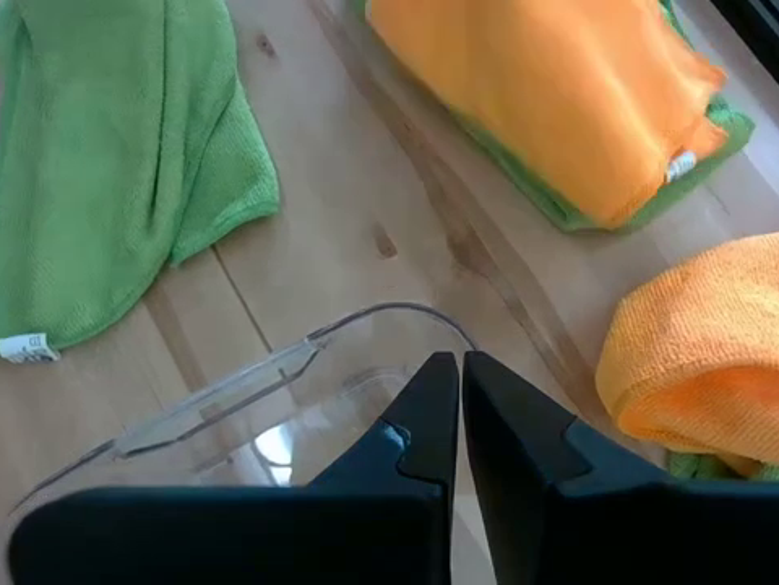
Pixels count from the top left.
- If the little white tag @ 21,348 switched sides relative to the gripper, would it end up on the camera's right? Answer in JSON.
- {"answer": "yes"}
- With columns numbered from the right edge, is the column shift that would bring the little white tag @ 21,348 to the centre negative or positive? Answer in JSON.
- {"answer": "negative"}
